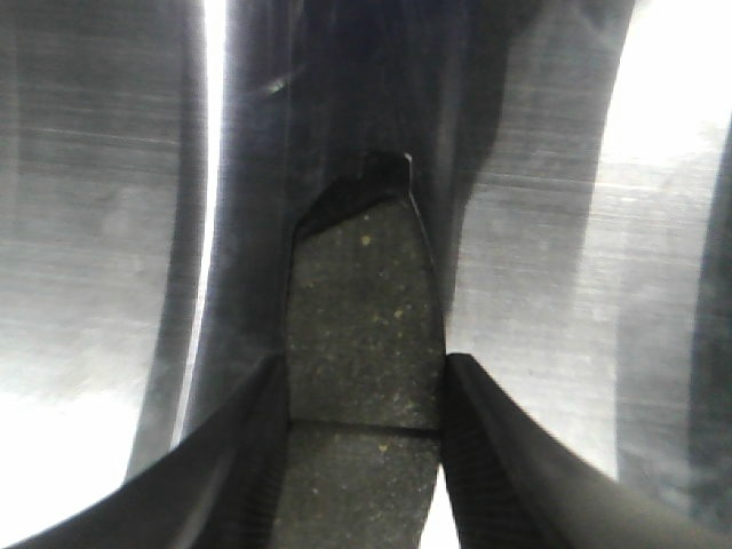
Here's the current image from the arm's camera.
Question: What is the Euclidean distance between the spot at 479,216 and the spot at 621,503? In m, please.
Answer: roughly 0.090 meters

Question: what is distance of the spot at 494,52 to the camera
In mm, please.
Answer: roughly 141 millimeters

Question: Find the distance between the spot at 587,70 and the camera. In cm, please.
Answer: roughly 14.1 centimeters

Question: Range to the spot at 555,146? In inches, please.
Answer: roughly 5.7 inches

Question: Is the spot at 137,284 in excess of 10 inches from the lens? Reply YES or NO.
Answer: NO

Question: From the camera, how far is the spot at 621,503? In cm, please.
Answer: roughly 6.8 centimeters

